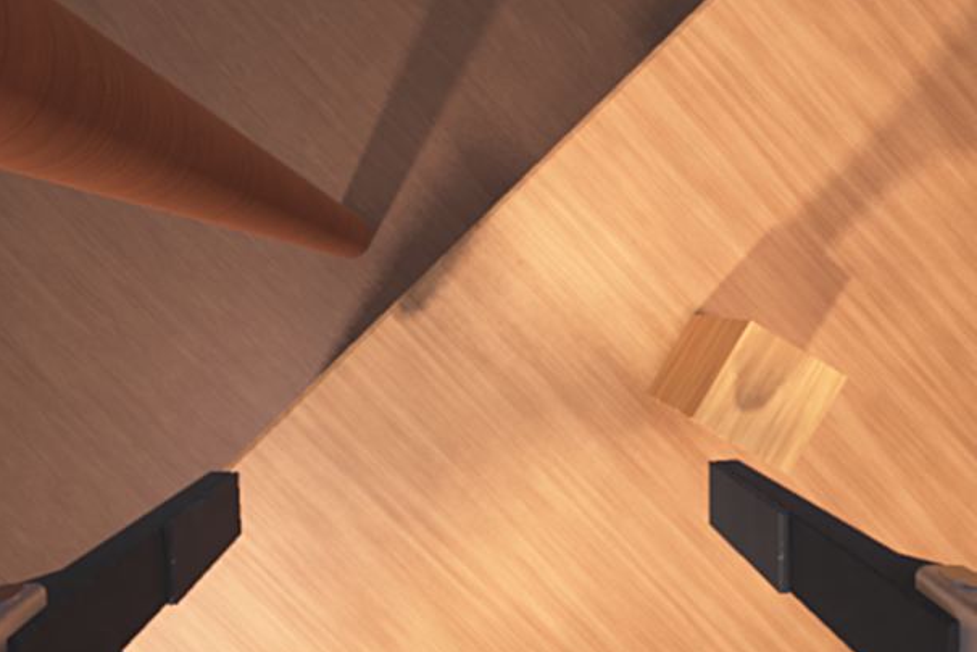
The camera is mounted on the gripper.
Suppose you drive the end effector forward by 0.046 m. Would you still come up short of the cube at (747, 386)? Write 1 for yes and 0 for no.
=> 0
How do I reposition the tool tip sideways and up or down so it's aimed at the cube at (747, 386)?
=> right: 0.075 m, then up: 0.021 m
distance from camera to the point at (660, 104)?
=> 0.153 m
